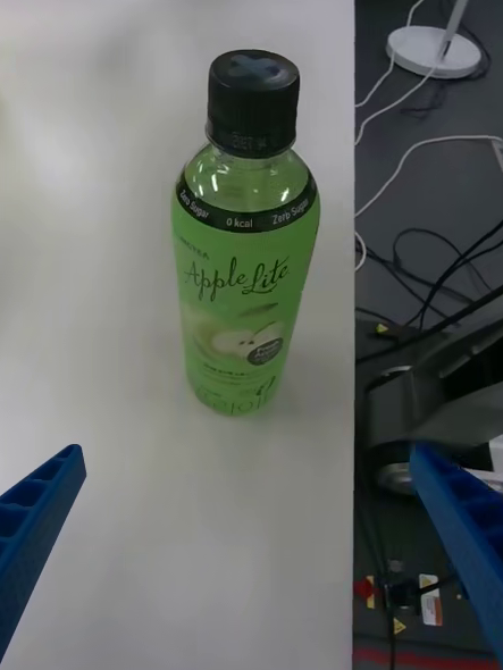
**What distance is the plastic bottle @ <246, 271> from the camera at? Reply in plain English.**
From where the picture was taken, the plastic bottle @ <246, 271> is about 17.9cm away.

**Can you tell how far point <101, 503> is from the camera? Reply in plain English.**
Seen from the camera, point <101, 503> lies at a depth of 26.4cm.

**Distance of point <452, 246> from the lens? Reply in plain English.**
In this image, the depth of point <452, 246> is roughly 151.0cm.

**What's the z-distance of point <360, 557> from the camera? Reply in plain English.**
The distance from the camera to point <360, 557> comes out to 74.6cm.

